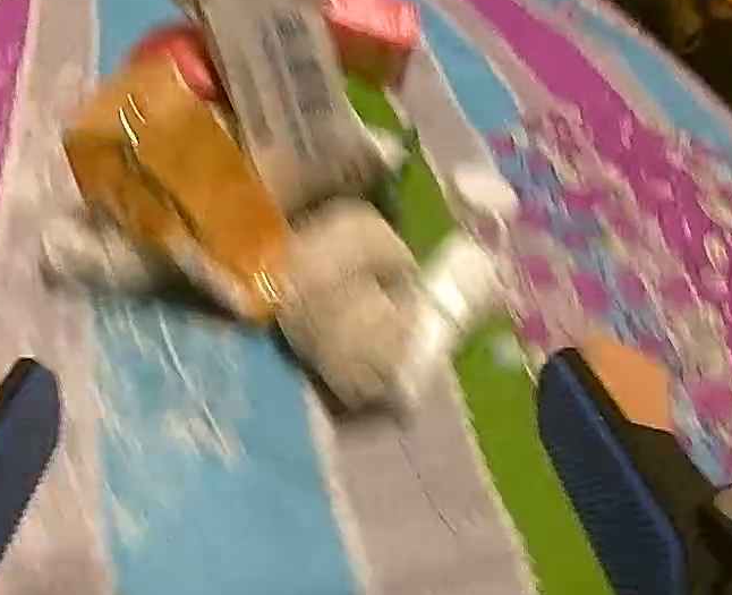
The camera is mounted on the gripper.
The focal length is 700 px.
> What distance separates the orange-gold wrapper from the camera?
21.9cm
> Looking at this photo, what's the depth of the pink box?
40.3cm
